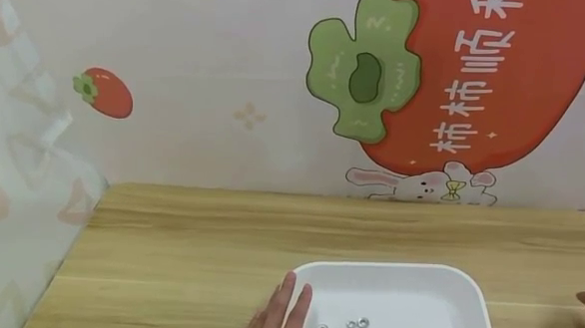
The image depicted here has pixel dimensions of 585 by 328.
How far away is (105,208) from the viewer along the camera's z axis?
0.75 metres

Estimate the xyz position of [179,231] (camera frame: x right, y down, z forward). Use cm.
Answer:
(-15.8, 10.7, 70.4)

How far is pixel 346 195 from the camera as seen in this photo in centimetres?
75.3

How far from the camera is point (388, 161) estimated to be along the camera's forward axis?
66.2cm

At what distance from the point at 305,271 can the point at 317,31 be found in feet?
1.05

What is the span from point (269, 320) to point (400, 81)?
13.13 inches

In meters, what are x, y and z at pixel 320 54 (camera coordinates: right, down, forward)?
(0.033, -0.139, 0.533)

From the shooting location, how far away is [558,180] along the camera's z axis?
662 millimetres

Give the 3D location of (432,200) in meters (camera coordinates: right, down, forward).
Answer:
(0.224, 0.066, 0.733)

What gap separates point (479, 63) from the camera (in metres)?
0.52

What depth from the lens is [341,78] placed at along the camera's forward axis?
1.806ft

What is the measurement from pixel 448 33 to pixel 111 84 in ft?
1.35

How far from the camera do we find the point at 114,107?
0.64 metres

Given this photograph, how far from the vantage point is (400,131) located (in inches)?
24.10

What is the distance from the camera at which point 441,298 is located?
0.60 metres

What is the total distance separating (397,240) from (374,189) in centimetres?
10.1

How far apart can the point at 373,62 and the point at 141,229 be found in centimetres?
42.9
